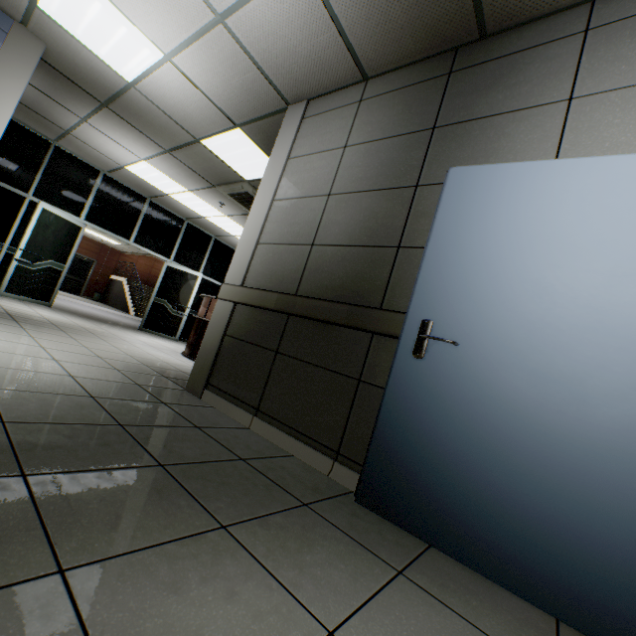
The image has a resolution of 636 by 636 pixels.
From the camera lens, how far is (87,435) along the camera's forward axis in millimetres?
1539

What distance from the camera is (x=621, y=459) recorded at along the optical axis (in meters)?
1.24

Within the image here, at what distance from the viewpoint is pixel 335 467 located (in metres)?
2.04

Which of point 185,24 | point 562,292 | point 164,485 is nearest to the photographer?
point 164,485

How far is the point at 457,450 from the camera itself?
1524 millimetres

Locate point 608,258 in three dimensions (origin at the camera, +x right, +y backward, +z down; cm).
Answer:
(131, -143, -27)

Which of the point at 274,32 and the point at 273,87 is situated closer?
the point at 274,32

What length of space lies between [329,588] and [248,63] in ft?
13.5

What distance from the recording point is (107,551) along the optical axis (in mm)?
891

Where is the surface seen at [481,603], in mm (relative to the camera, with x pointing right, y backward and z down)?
(621, -1208, 1085)

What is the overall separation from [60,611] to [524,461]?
1.62 m

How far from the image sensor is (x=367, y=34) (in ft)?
8.43

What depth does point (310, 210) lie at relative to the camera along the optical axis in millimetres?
2922

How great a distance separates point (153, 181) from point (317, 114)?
17.1 feet

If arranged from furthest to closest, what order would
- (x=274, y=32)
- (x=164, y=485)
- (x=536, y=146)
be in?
(x=274, y=32)
(x=536, y=146)
(x=164, y=485)

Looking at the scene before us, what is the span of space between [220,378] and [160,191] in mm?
6312

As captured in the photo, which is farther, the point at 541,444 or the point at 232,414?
the point at 232,414

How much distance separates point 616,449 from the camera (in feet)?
4.11

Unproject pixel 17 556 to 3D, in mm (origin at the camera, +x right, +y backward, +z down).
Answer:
(-741, -784, 589)

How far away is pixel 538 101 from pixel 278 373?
2536 millimetres

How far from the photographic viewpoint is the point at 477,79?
7.52ft

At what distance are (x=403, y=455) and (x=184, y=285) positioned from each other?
329 inches

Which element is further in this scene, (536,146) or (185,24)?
(185,24)
